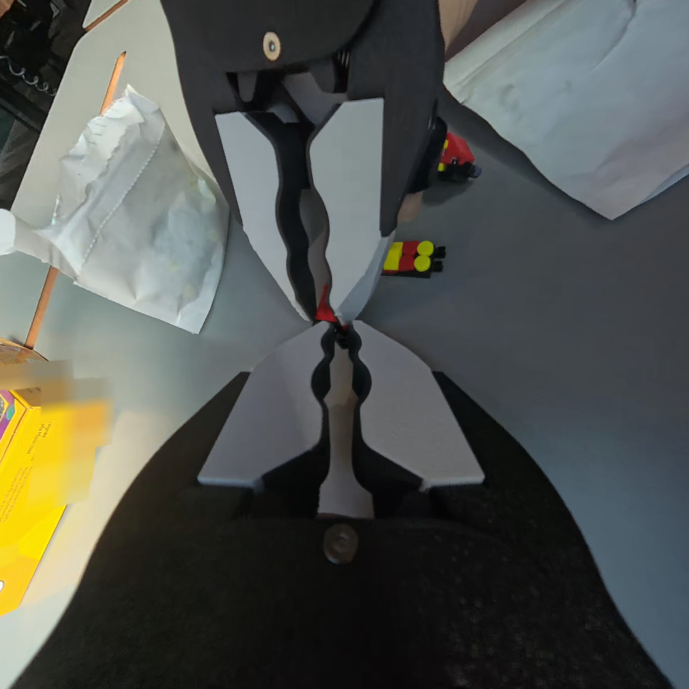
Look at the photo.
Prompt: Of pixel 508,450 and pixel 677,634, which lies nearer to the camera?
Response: pixel 508,450

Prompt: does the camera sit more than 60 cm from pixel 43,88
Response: Yes.

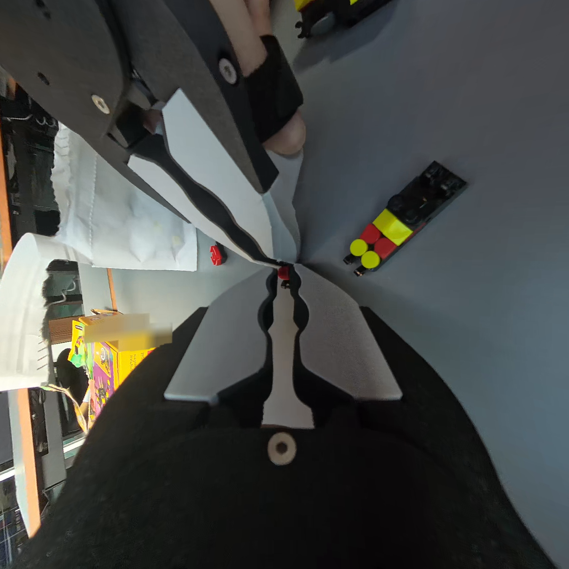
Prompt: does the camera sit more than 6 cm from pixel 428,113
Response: Yes.

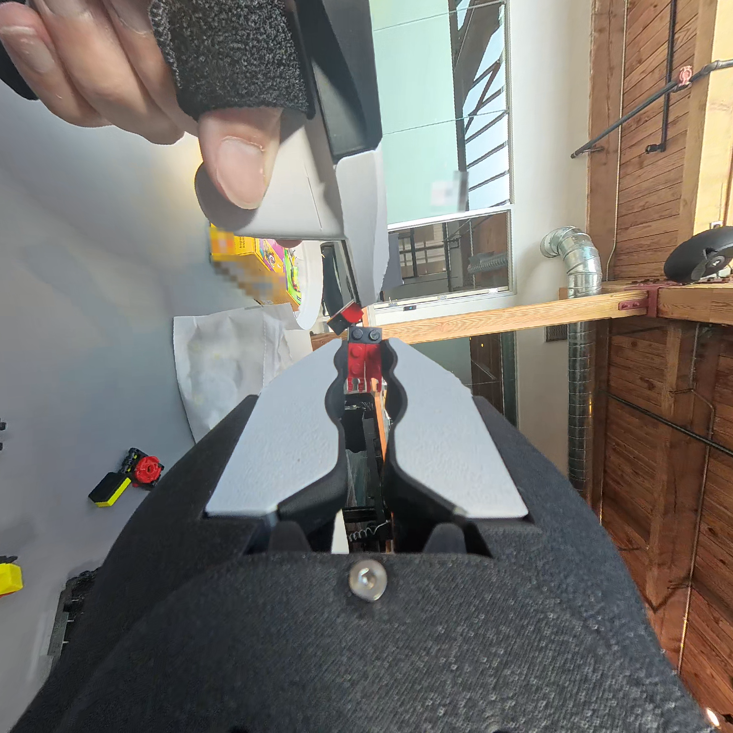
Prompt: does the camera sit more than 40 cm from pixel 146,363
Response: No.

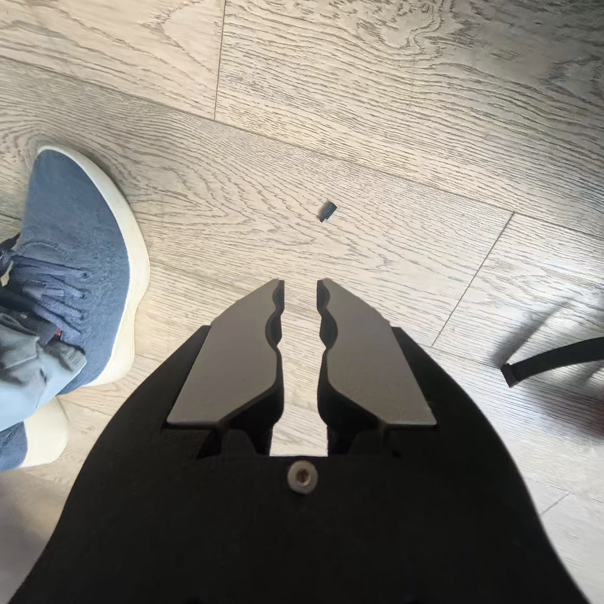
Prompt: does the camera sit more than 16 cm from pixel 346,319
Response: No.

